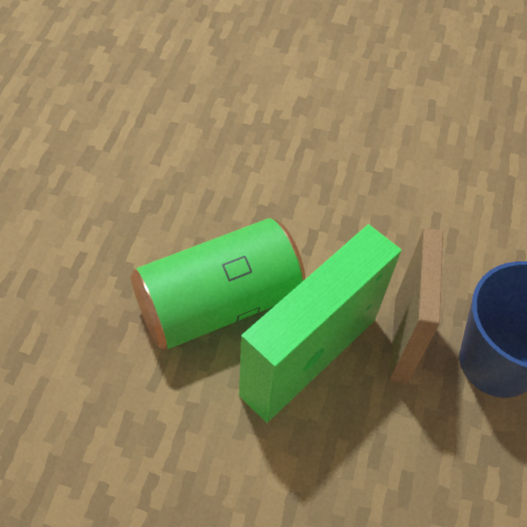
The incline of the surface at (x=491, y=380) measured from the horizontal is 81 deg.
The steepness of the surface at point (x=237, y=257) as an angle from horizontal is 6 deg.
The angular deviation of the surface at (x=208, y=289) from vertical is 58 deg.
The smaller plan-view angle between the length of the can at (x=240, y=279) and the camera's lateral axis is 26 deg.
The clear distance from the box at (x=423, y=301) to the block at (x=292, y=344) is 1.4 cm.
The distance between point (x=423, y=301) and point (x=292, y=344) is 9.3 cm.
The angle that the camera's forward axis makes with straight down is 32 deg.
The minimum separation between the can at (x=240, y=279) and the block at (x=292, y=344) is 1.8 cm.
